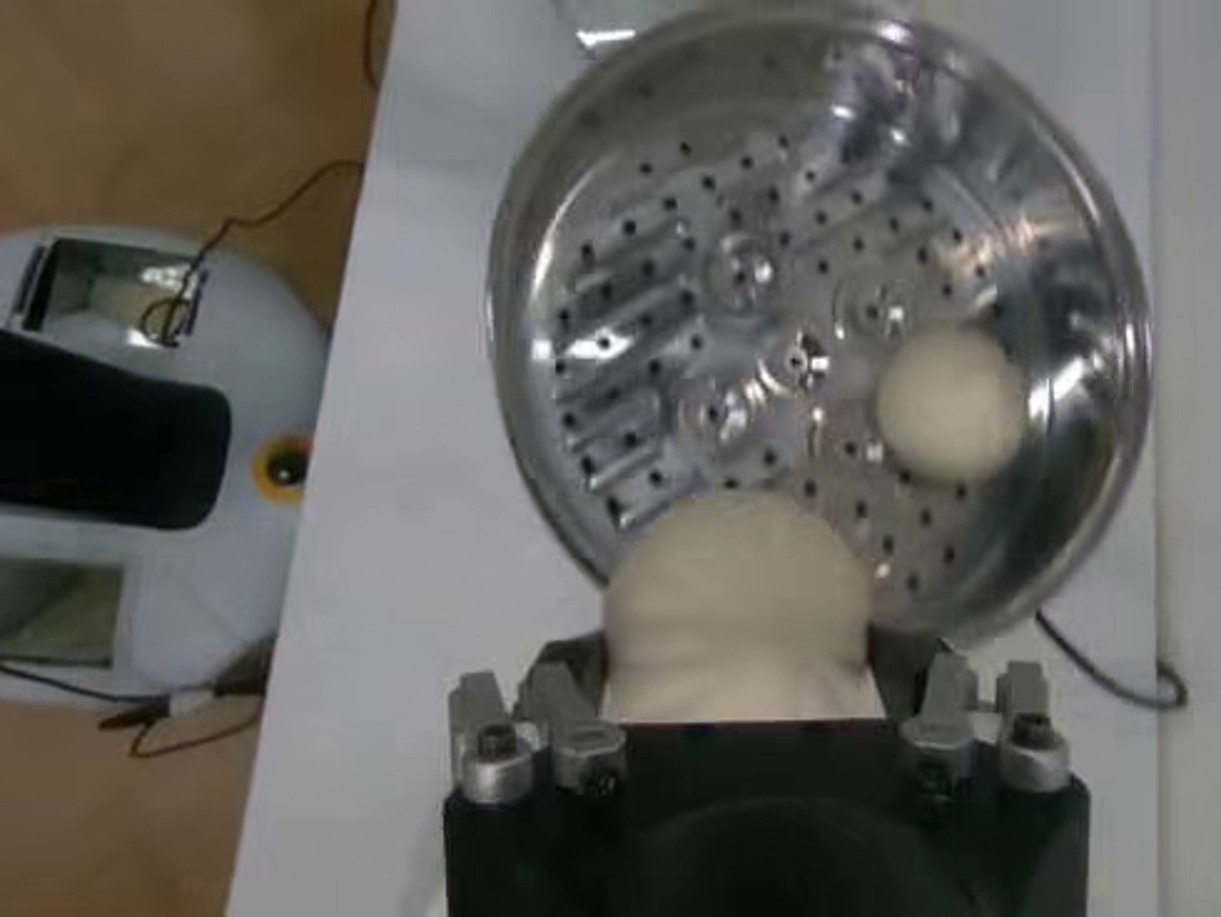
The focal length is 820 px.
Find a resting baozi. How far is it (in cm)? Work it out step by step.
Position in the image: (953, 404)
Edge pixels: (950, 327), (950, 484)
Size in pixels = 484 - 327 = 157 px
Physical size ≈ 7.8 cm
Distance from the camera = focal length · physical size / size in pixels = 820 · 7.8 / 157 = 40.7 cm
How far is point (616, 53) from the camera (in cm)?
35.1
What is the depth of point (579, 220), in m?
0.410
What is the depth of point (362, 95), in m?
1.343
